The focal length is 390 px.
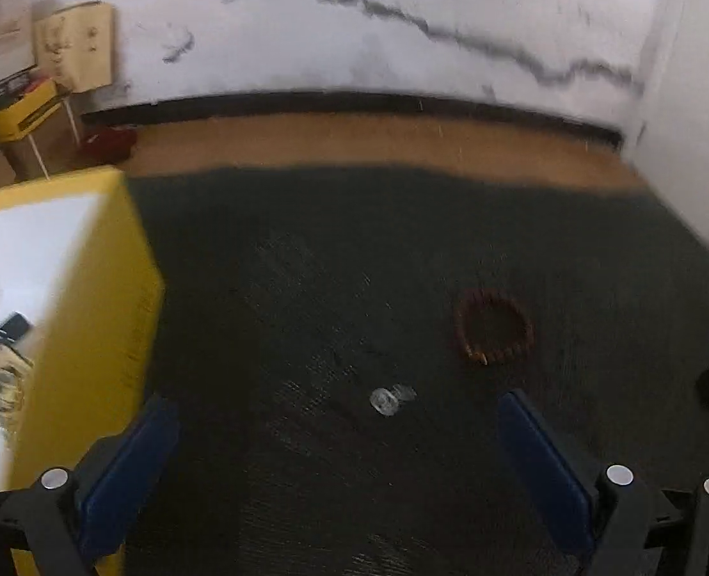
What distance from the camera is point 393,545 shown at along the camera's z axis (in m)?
0.18

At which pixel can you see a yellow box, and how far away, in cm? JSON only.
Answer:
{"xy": [133, 278], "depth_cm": 22.6}

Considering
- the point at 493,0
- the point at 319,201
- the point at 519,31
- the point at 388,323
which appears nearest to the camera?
the point at 388,323

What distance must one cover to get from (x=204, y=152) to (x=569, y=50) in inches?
59.45

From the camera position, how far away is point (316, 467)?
0.20 meters

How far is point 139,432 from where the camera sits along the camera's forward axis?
0.08 m

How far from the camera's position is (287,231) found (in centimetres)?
32.7

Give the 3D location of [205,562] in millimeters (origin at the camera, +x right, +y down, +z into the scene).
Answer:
(-77, 147, 160)

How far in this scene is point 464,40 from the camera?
122.7cm

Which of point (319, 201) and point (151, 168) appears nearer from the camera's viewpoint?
point (319, 201)

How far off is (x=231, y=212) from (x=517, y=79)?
149.4 cm

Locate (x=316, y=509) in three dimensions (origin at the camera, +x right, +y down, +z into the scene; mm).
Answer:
(-19, 120, 188)

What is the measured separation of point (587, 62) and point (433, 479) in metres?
1.78

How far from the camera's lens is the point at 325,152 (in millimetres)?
1256

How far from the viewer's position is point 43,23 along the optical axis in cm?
83.5

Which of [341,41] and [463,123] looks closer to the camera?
[341,41]

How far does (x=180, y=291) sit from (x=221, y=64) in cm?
133.9

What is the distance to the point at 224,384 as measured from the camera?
9.16 inches
